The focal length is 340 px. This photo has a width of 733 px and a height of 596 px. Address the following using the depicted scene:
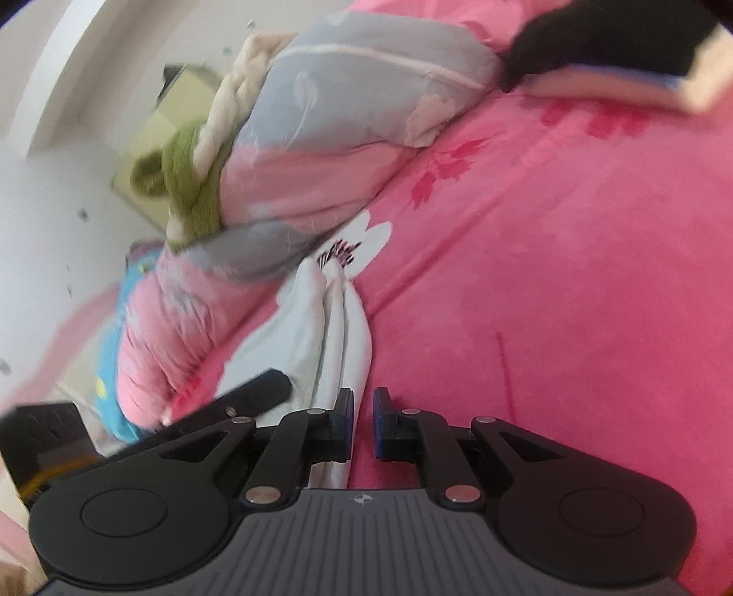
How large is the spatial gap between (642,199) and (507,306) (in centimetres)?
9.2

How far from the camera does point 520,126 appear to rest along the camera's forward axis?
28.0cm

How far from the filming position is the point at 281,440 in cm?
7.9

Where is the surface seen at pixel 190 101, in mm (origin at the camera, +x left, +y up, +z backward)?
(1126, 1383, -1709)

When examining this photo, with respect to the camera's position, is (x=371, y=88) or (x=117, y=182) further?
(x=117, y=182)

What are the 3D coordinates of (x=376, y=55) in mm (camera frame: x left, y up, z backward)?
(-17, 333, -349)

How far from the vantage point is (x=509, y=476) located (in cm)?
6.1

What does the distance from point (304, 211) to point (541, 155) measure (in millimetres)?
328

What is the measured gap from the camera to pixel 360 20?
331 millimetres

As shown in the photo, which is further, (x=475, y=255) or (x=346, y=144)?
(x=346, y=144)

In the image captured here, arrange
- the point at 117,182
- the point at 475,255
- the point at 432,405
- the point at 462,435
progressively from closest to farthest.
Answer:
the point at 462,435
the point at 432,405
the point at 475,255
the point at 117,182

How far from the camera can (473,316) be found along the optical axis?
166 millimetres

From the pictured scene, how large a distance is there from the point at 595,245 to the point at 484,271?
0.07 metres

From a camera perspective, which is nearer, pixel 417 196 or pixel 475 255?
pixel 475 255

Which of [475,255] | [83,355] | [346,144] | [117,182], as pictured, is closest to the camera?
[475,255]

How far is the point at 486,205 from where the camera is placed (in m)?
0.23

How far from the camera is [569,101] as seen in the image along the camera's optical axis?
0.23 metres

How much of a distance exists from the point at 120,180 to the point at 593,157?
273.6 centimetres

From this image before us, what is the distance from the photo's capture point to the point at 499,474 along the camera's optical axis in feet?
0.22

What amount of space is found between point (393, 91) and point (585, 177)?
0.31 meters

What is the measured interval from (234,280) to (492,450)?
512 millimetres

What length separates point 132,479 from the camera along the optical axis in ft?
0.17

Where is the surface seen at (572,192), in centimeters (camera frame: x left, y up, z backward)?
(-12.3, 7.1, -16.5)
